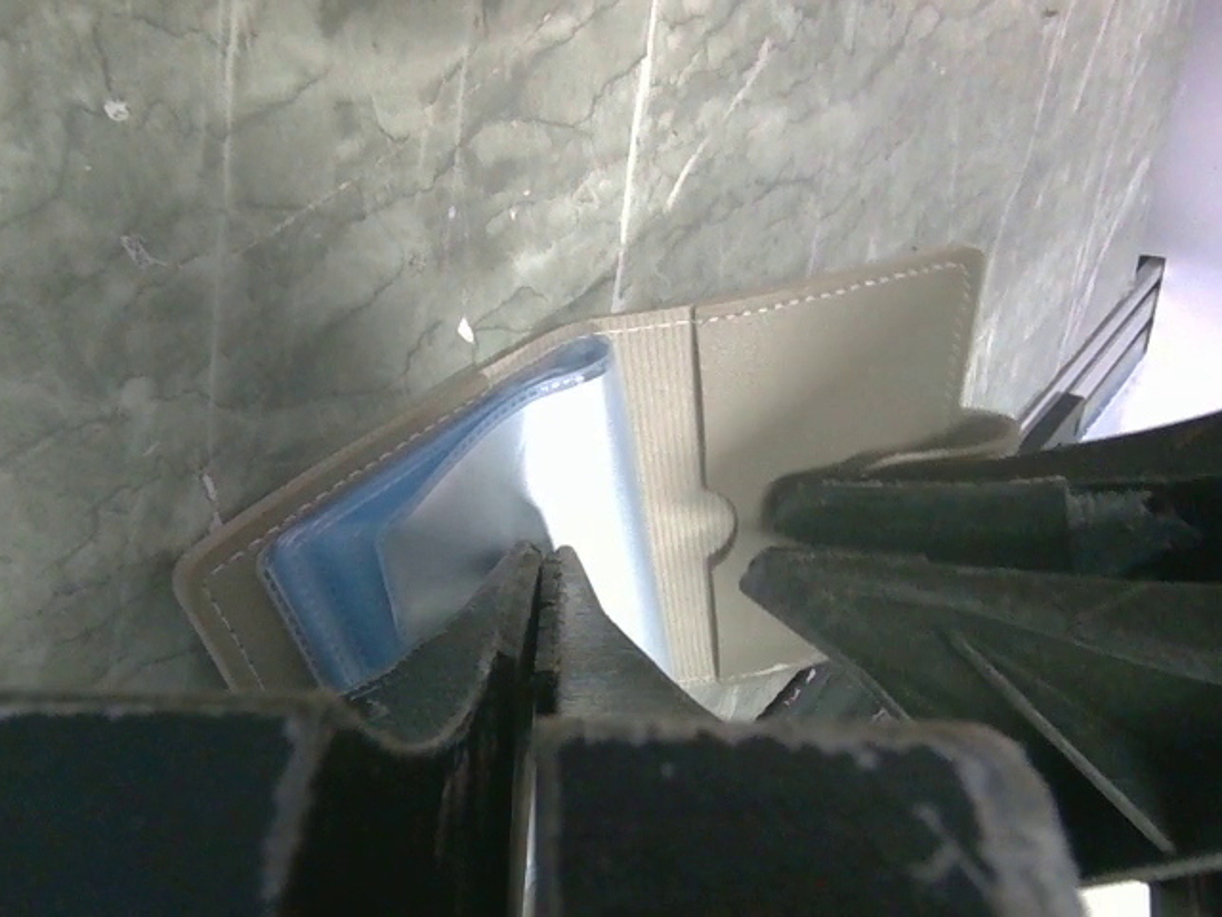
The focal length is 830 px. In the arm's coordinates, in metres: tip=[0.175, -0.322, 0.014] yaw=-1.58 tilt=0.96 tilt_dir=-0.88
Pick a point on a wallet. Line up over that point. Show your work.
Wallet: pixel (604, 447)
Going straight down, the gripper lands at: (502, 542)
Offset right in the image: about 0.022 m
Offset up in the image: about 0.015 m
Image right, in the arm's axes = (cos(yaw), sin(yaw)) = (cos(-1.58), sin(-1.58)) = (-0.009, -1.000)
Image up, in the arm's axes = (-sin(yaw), cos(yaw)) = (1.000, -0.009)
Move = offset right * image right + offset up * image up = 0.022 * (-0.009, -1.000) + 0.015 * (1.000, -0.009) = (0.015, -0.022) m
Target = tip + move = (0.175, -0.322) + (0.015, -0.022) = (0.190, -0.344) m
Distance to move = sqrt(0.015^2 + (-0.022)^2) = 0.027 m
Lined up before the move (within 0.02 m)? 0.027 >= 0.02, so no
